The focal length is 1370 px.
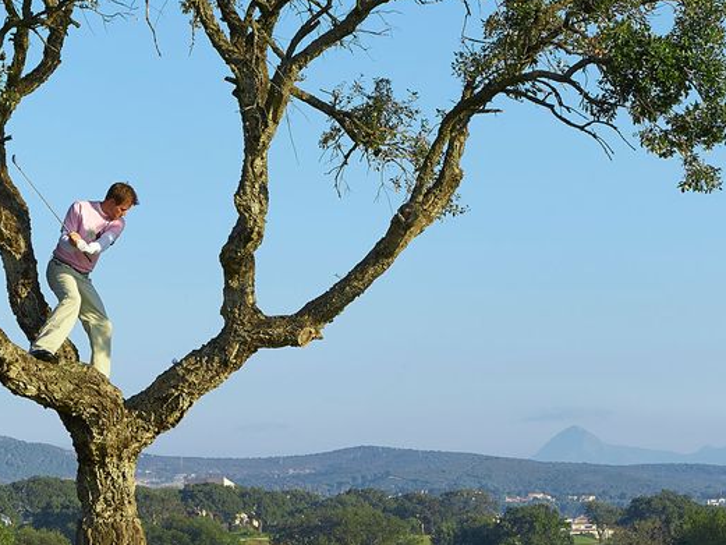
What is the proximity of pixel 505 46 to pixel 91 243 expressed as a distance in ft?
22.9

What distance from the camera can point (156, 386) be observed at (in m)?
19.4

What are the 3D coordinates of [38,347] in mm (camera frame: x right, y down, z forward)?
(-4437, 1034, 18433)

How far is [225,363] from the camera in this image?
1946cm

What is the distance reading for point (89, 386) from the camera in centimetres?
1859

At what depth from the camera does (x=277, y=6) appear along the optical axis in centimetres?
2025

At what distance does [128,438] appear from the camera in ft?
62.8

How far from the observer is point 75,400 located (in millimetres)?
18361

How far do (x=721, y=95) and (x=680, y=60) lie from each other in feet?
2.76

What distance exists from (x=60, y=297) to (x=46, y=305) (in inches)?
48.2

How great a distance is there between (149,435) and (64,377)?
170 cm

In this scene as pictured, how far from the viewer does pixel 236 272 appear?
19299 millimetres

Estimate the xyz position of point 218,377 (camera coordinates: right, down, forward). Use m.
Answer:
(-2.07, 1.49, 19.43)

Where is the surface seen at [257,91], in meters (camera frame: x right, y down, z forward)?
(-1.53, -2.62, 19.62)

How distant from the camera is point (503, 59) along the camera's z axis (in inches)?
815

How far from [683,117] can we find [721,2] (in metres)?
1.72

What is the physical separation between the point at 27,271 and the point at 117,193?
2369 mm

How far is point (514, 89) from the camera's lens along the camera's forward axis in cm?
2060
